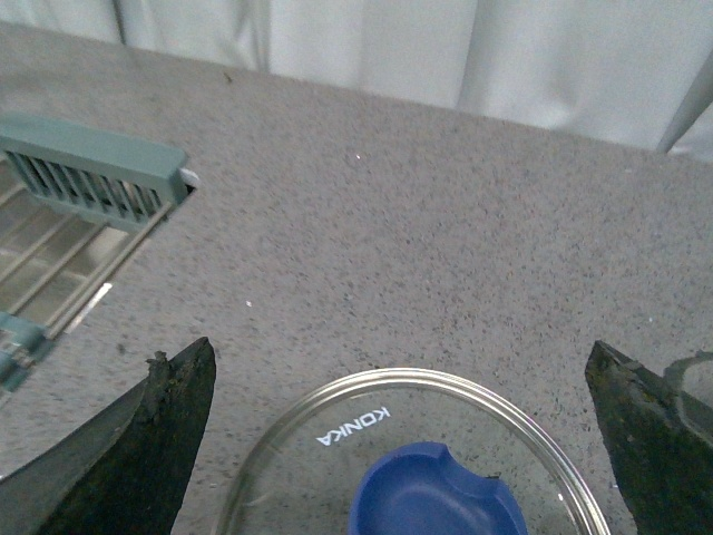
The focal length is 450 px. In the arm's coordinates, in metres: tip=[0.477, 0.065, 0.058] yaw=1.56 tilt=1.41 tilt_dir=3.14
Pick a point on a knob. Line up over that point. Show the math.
Knob: at (435, 495)
Where the gripper would land: (382, 494)
Gap right in the picture ≈ 0.018 m
Gap up in the picture ≈ 0.000 m
Picture right, in the arm's axes = (cos(yaw), sin(yaw)) = (cos(1.56), sin(1.56)) = (0.011, 1.000)
Picture up, in the arm's axes = (-sin(yaw), cos(yaw)) = (-1.000, 0.011)
Move = gap right * picture right + gap up * picture up = 0.018 * (0.011, 1.000) + 0.000 * (-1.000, 0.011) = (0.000, 0.018) m
New position = tip + move = (0.477, 0.065) + (0.000, 0.018) = (0.477, 0.083) m
Distance to move = sqrt(0.000^2 + 0.018^2) = 0.018 m
Already lined up (within 0.02 m)? 0.018 < 0.02, so yes
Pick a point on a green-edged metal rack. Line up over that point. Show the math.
Green-edged metal rack: at (78, 223)
Where the gripper would land: (382, 494)
Gap right in the picture ≈ -0.257 m
Gap up in the picture ≈ 0.265 m
Picture right, in the arm's axes = (cos(yaw), sin(yaw)) = (cos(1.56), sin(1.56)) = (0.011, 1.000)
Picture up, in the arm's axes = (-sin(yaw), cos(yaw)) = (-1.000, 0.011)
Move = gap right * picture right + gap up * picture up = -0.257 * (0.011, 1.000) + 0.265 * (-1.000, 0.011) = (-0.268, -0.254) m
New position = tip + move = (0.477, 0.065) + (-0.268, -0.254) = (0.209, -0.189) m
Distance to move = sqrt((-0.268)^2 + (-0.254)^2) = 0.369 m
Already lined up (within 0.02 m)? 0.369 >= 0.02, so no
